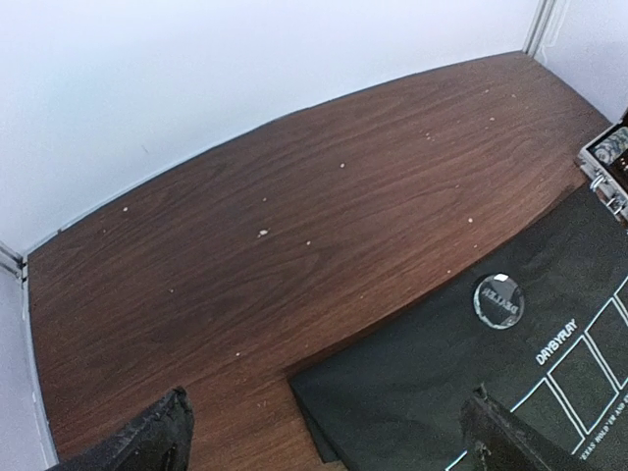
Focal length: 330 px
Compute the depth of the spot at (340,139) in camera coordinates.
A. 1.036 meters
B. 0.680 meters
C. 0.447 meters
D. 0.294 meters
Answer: C.
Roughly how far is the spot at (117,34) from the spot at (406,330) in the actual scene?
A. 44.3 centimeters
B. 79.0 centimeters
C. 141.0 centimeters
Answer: A.
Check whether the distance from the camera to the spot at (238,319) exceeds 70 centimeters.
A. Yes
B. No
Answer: B.
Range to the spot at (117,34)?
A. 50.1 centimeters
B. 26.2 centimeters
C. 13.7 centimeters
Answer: B.
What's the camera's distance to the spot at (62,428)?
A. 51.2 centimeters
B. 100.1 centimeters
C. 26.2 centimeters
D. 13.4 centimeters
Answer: C.
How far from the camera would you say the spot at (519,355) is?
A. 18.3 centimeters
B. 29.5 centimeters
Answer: B.
